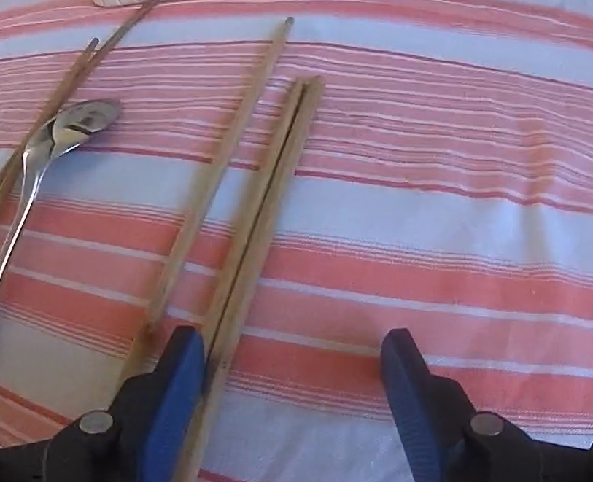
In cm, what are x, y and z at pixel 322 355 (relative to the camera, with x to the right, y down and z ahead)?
(0.7, 3.3, 12.8)

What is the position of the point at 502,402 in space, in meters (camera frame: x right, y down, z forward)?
(0.059, 0.047, 0.114)

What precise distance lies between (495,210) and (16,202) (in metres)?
0.197

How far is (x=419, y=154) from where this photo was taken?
0.541 ft

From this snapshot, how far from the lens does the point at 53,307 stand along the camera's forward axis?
141mm

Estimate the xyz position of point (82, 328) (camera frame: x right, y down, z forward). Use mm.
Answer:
(-72, 30, 136)

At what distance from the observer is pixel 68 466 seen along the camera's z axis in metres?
0.063

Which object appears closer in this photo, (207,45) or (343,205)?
(343,205)

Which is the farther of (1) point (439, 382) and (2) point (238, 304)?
(2) point (238, 304)

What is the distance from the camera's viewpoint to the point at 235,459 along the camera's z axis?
11.3 cm

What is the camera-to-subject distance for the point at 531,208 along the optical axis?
14.7 centimetres

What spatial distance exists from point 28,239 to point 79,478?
12.8cm

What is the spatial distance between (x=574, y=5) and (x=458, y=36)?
106 mm

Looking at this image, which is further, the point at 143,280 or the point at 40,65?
the point at 40,65

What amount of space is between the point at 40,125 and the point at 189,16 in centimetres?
10.8

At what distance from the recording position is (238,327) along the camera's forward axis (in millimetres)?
134

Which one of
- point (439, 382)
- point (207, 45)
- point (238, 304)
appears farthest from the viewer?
point (207, 45)

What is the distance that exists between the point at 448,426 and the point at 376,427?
40 millimetres

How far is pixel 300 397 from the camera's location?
4.79 inches

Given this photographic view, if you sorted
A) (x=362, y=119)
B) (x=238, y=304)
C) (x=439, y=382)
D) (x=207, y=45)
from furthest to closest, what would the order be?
(x=207, y=45) → (x=362, y=119) → (x=238, y=304) → (x=439, y=382)

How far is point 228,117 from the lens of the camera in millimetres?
183

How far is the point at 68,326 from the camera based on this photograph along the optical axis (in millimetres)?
137

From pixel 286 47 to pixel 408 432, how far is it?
18.4 centimetres
